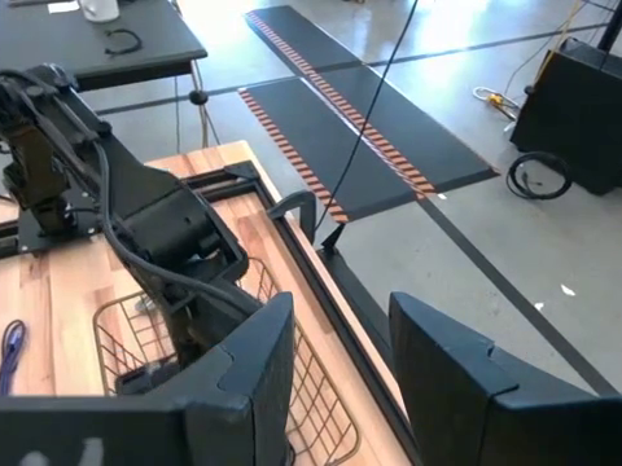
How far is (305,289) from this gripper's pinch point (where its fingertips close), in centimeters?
58.9

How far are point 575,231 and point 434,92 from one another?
1465mm

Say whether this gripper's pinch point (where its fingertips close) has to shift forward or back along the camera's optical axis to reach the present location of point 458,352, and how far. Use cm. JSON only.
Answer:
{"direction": "back", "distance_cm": 3.6}

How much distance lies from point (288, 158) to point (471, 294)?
123.3 cm

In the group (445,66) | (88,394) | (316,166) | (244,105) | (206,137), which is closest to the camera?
(88,394)

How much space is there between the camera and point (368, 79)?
10.392 feet

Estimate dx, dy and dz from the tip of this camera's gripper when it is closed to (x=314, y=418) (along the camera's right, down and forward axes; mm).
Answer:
(-5, 223, 438)

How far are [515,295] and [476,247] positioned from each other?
0.290 meters

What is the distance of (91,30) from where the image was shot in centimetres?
104.2

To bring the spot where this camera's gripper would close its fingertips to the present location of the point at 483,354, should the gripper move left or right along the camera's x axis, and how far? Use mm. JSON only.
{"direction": "right", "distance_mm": 21}

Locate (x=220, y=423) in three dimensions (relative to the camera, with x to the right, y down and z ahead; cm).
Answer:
(-0.9, 1.9, 4.1)

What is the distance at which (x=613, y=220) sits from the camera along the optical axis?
2187 millimetres

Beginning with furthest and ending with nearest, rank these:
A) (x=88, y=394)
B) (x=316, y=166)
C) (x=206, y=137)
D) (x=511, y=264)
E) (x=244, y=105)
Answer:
(x=244, y=105), (x=316, y=166), (x=511, y=264), (x=206, y=137), (x=88, y=394)

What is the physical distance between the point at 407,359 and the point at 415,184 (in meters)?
2.312

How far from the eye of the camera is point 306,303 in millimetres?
672

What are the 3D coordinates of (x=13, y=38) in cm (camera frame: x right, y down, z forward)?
(-71.0, -46.6, 99.6)

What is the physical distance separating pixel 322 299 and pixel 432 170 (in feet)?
6.343

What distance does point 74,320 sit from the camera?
0.633 m

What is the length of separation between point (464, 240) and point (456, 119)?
45.21 inches

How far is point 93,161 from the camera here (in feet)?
1.107

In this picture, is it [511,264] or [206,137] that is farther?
[511,264]

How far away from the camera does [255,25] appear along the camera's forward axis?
379.9 cm

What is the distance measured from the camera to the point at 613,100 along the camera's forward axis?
2.048 m

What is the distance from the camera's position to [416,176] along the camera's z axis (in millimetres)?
2368

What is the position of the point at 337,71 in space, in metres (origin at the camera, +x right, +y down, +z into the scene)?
(0.202, -1.228, 3.229)

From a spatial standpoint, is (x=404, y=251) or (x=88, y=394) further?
(x=404, y=251)

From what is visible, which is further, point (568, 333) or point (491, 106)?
point (491, 106)
